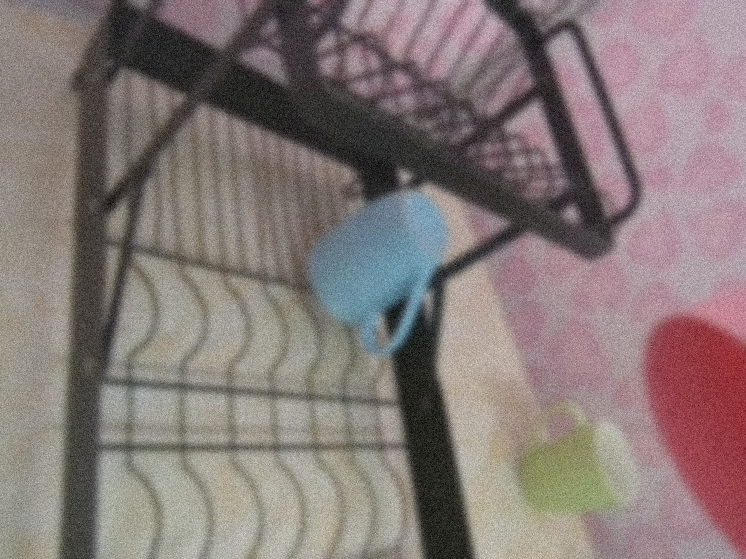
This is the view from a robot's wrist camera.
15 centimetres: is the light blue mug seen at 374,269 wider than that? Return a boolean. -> False
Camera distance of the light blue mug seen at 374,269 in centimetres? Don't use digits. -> Forty-seven centimetres
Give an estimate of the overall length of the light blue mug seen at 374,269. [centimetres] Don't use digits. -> Twelve centimetres
